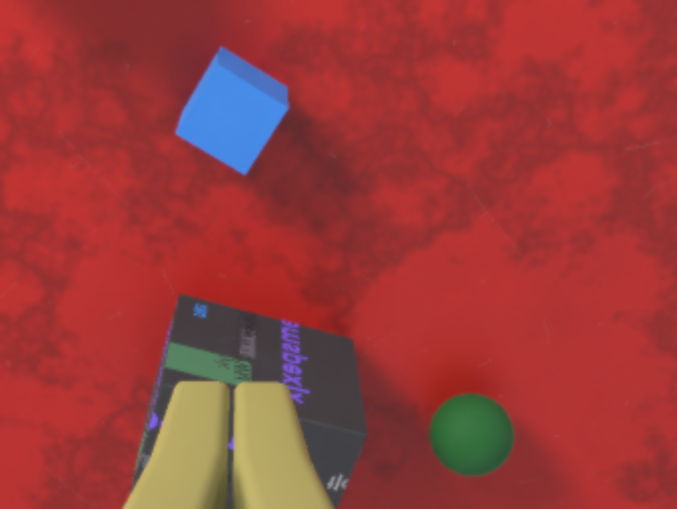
Prompt: Camera-to-block at pixel (232, 110) range? Answer in millimeters. A rough figure will do.
Response: 401 millimetres

Prompt: Is the point at (514, 416) nearer than 290 millimetres to the camera or not? Yes or no?
Response: no

Prompt: Depth estimate for the ball at pixel (472, 434), please. Answer in millimeters. A rough figure will do.
Response: 472 millimetres

Prompt: distance from camera to the point at (302, 342)? Answer in millimeters. A rough figure will do.
Response: 467 millimetres

Prompt: Work out how far the point at (408, 442) is from the camera's viewpoint. Answer in millimeters. A rough figure will do.
Response: 518 millimetres

Prompt: How far back from the lens is the box at pixel (266, 358)? Answer in millimeters. A rough figure will do.
Response: 441 millimetres

Prompt: camera to the point at (282, 286) distance pls
Answer in millimeters. A rough figure will do.
Response: 475 millimetres

Prompt: I'd like to know the distance between the block at pixel (232, 110) and the box at pixel (266, 358). Answer in millimeters. A rough figure will do.
Response: 117 millimetres

